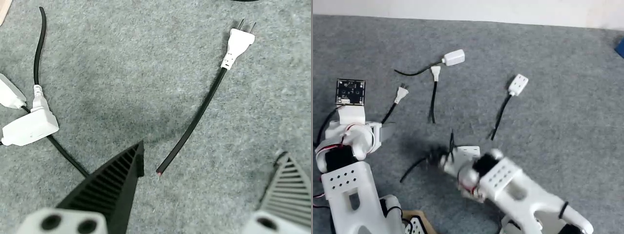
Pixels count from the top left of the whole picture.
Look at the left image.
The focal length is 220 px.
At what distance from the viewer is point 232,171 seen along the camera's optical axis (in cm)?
19.5

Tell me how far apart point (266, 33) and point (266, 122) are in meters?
0.090

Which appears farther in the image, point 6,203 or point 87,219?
point 6,203

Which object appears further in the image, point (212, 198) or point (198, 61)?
point (198, 61)

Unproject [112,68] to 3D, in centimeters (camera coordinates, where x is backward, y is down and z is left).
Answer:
(-25.5, -5.7, 5.0)

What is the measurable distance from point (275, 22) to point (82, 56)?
0.216 metres

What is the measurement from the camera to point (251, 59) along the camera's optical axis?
0.215 metres

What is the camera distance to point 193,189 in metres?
0.200

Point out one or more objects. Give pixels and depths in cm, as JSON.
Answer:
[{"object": "white outlet block", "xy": [29, 127], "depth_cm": 23.5}, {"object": "plug", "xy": [40, 97], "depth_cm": 26.6}]

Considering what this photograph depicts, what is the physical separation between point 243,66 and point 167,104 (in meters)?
0.083

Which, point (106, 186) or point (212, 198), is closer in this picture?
point (106, 186)

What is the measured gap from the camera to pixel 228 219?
0.616 ft

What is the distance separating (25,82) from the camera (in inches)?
11.22

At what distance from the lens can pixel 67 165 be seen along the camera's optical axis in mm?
241

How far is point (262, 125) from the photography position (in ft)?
0.646

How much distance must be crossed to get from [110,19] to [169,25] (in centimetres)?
7.8

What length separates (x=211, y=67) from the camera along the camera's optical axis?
0.224m

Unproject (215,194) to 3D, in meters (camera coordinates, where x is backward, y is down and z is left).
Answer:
(-0.194, 0.068, -0.053)
